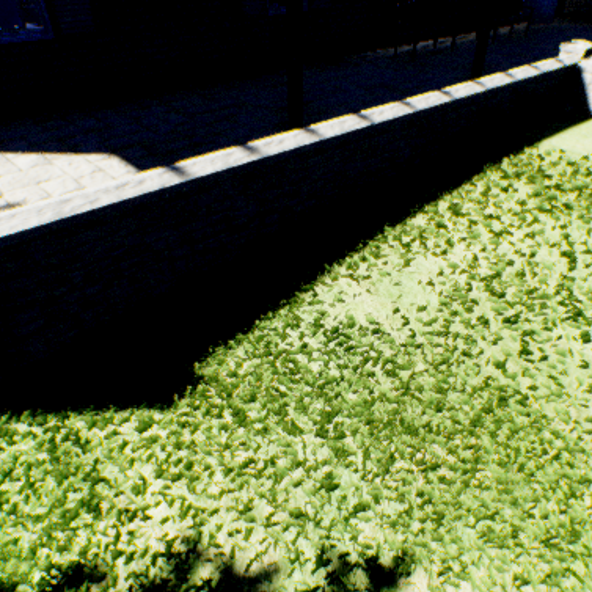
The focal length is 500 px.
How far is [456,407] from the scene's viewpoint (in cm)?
400

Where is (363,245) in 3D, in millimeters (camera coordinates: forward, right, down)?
(5721, 792, -555)

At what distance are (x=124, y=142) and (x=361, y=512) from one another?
6.17m

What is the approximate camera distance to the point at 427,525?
3.28m

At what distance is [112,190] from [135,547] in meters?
2.76

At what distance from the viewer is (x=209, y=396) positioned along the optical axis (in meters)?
4.31

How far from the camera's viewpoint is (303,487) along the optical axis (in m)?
3.58

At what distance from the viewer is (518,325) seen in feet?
15.1

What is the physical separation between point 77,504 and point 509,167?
666cm

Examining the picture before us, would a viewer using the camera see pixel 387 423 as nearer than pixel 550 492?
No

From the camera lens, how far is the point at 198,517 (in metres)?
3.54

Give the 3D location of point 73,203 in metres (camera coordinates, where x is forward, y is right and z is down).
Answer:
(4.18, -1.72, -0.71)

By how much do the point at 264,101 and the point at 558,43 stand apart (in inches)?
386

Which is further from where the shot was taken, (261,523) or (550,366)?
(550,366)

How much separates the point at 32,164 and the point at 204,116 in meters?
2.72

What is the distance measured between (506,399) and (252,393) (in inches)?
83.9

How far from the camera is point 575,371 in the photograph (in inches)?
164

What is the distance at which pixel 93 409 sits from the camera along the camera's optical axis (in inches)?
169

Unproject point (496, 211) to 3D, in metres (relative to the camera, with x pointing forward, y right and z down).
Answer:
(6.15, 2.53, -1.04)

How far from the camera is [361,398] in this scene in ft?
13.5

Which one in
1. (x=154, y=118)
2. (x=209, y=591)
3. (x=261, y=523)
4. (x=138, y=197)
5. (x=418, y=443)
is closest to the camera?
(x=209, y=591)

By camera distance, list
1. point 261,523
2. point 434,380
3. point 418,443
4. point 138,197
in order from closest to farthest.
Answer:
1. point 261,523
2. point 418,443
3. point 434,380
4. point 138,197

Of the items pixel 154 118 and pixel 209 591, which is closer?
pixel 209 591
